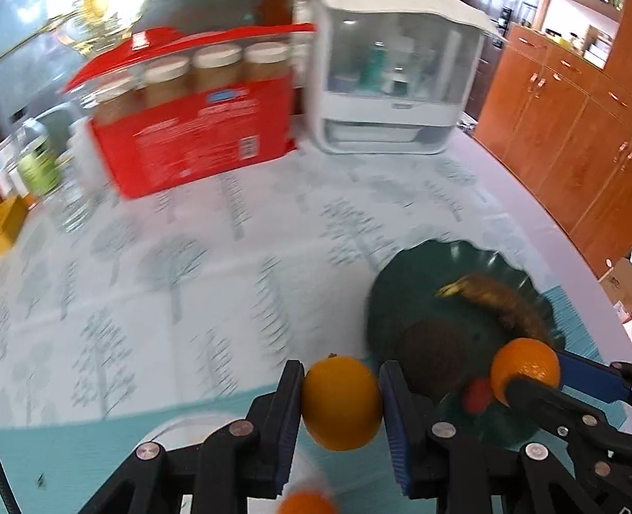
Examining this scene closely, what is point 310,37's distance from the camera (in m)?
0.36

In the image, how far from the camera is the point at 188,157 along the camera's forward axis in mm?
404

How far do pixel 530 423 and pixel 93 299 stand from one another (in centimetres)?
49.8

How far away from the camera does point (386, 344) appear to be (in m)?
0.27

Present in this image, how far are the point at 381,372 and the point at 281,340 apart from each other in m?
0.19

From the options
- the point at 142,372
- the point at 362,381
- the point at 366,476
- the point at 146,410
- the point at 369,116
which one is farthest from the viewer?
the point at 369,116

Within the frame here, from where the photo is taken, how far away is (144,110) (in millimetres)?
315

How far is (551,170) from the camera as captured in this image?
143.4 cm

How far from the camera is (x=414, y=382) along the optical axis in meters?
0.23

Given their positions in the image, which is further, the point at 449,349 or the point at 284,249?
the point at 284,249

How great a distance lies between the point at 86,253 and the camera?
1.154 ft

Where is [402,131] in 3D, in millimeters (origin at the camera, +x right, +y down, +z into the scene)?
(141, -215, 486)

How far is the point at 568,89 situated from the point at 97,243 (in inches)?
81.59

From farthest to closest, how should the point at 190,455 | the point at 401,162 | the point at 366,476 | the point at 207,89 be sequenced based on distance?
the point at 401,162, the point at 207,89, the point at 366,476, the point at 190,455

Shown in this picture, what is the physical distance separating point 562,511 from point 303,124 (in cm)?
61.8

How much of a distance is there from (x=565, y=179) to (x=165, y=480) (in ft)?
6.68

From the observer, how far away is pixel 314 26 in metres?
0.34

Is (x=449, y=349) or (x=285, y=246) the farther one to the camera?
(x=285, y=246)

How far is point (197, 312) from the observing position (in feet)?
1.01

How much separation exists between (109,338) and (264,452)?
0.30 meters

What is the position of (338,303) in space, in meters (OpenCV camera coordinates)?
(0.023, 0.048, 0.321)

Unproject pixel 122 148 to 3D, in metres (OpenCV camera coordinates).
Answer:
(-0.256, -0.150, 0.338)

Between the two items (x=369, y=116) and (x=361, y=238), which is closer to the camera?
(x=361, y=238)
